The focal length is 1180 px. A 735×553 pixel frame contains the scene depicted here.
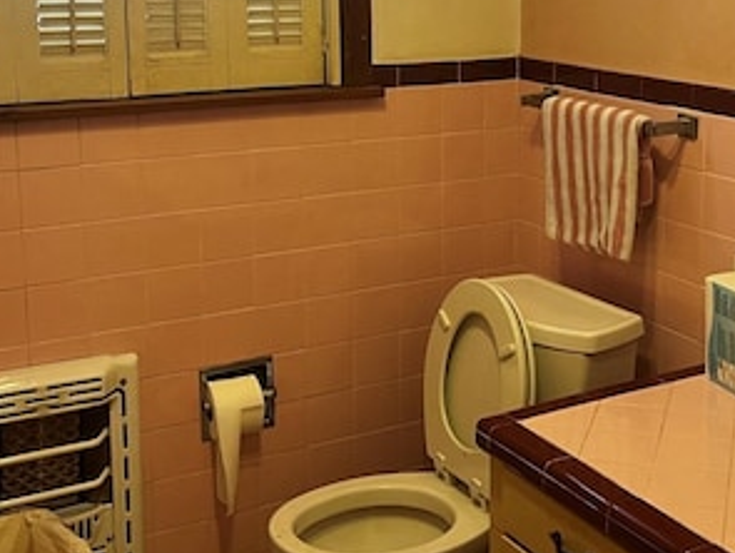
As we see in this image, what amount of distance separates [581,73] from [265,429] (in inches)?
41.2

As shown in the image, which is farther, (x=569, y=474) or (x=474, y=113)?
(x=474, y=113)

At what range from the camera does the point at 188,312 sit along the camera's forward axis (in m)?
2.55

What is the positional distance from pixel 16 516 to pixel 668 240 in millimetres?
1372

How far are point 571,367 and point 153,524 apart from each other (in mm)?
962

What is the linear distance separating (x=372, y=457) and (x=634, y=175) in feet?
3.20

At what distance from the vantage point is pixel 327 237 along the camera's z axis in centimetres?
265

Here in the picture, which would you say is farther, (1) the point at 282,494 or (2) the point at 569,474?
(1) the point at 282,494

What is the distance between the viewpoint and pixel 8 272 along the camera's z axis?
2380 mm

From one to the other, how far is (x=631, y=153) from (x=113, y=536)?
51.6 inches

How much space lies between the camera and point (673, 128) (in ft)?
7.34

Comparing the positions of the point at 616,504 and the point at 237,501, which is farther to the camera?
the point at 237,501

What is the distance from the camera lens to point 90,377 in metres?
2.44

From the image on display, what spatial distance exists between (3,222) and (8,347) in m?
0.25

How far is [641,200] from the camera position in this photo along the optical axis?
7.72 feet

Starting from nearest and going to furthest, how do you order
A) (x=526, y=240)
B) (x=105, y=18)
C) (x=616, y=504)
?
(x=616, y=504) → (x=105, y=18) → (x=526, y=240)

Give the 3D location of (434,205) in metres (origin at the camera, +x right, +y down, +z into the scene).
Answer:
(0.16, -0.16, 2.74)

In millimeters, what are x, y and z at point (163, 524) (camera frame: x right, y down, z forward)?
(-426, 520, 2639)

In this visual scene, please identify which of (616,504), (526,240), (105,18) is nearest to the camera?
(616,504)

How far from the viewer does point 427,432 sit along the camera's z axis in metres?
2.63

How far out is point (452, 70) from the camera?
2679 millimetres

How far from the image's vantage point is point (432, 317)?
9.24ft

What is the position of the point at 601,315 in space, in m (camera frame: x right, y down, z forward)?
(0.47, 0.08, 2.36)
